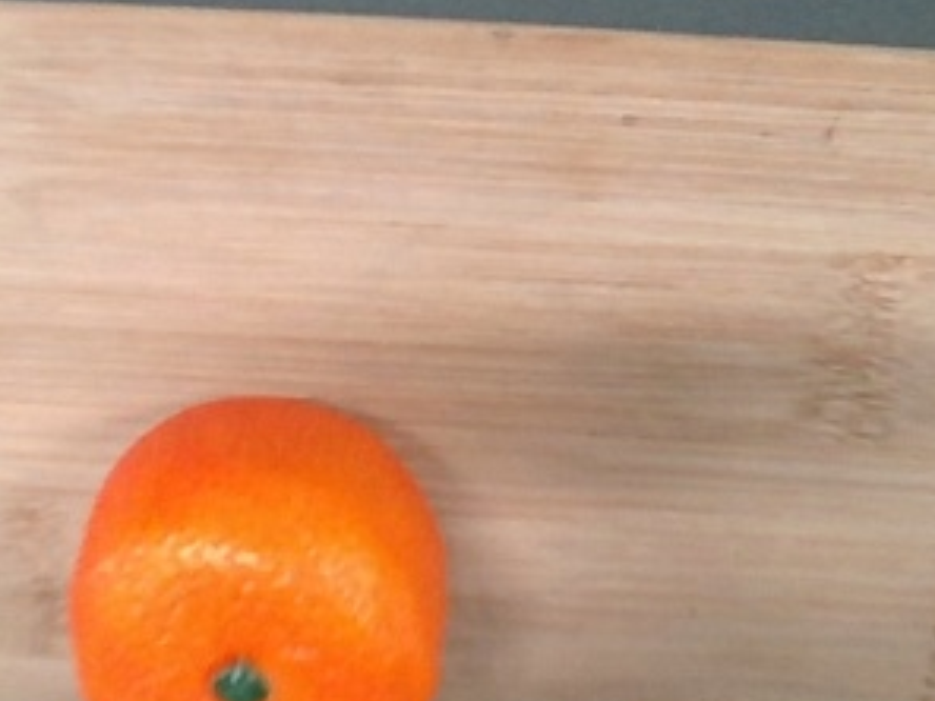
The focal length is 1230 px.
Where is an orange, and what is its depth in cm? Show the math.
Location: (257, 595)
Edge pixels: (71, 601), (446, 601)
Size in the image = 446 - 71 = 375 px
True size ≈ 6.3 cm
Depth = focal length · true size / size in the image = 1230 · 6.3 / 375 = 20.7 cm
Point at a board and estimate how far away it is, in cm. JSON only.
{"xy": [598, 225], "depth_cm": 22.3}
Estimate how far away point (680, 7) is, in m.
0.218
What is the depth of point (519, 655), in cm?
25.3
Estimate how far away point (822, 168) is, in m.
0.218
